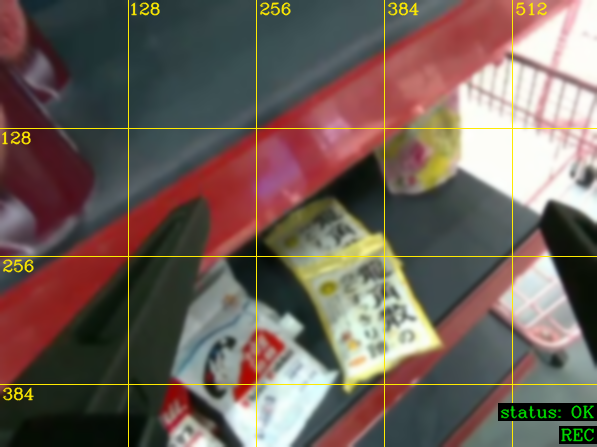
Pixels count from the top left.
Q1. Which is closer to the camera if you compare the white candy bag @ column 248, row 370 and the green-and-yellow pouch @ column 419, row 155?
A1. white candy bag

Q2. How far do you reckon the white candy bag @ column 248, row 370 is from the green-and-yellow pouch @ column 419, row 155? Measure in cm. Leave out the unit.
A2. 39.1

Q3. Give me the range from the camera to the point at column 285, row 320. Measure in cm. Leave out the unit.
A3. 57.3

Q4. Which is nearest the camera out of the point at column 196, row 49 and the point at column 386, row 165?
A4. point at column 196, row 49

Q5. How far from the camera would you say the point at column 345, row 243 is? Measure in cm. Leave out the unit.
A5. 64.1

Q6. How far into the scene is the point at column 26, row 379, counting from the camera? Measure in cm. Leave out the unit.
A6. 7.5

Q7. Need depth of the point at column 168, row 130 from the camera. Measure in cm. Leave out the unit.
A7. 21.5

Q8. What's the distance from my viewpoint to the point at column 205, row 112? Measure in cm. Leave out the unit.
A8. 21.7

